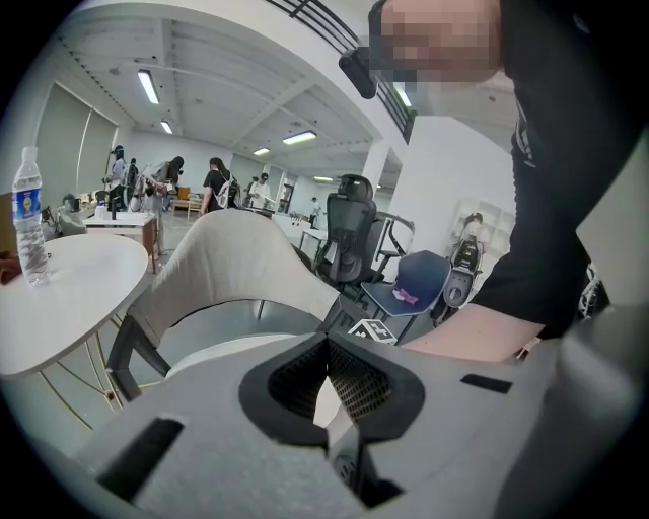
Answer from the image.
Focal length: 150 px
(1) Say the depth of pixel [429, 167].
A: 3.60 meters
B: 5.55 meters
C: 2.33 meters
Solution: C: 2.33 meters
(2) distance from pixel [186, 224] to pixel [223, 232]?
A: 4.24 meters
B: 2.74 meters
Solution: A: 4.24 meters
(3) I'd like the distance from the camera to pixel [186, 224].
A: 0.36 meters
B: 3.04 meters
C: 1.49 meters
D: 0.73 meters
Solution: B: 3.04 meters
(4) Order pixel [274, 197] and pixel [223, 232] by distance to the camera: which is closest?
A: pixel [223, 232]
B: pixel [274, 197]
Solution: A: pixel [223, 232]
(5) Which is further into the scene, pixel [240, 239] or pixel [414, 196]?
A: pixel [414, 196]
B: pixel [240, 239]
Solution: A: pixel [414, 196]
(6) Estimate the real-world distance between pixel [240, 239] and pixel [429, 167].
A: 5.05 meters
B: 3.41 meters
Solution: B: 3.41 meters
